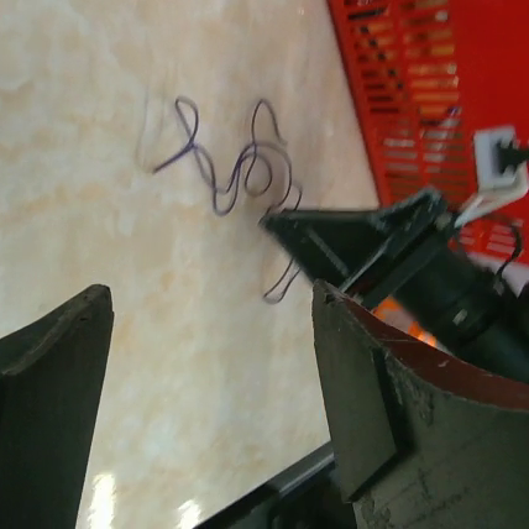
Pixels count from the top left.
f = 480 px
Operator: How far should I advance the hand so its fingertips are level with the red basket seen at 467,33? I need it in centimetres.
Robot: 30.1 cm in the pointing direction.
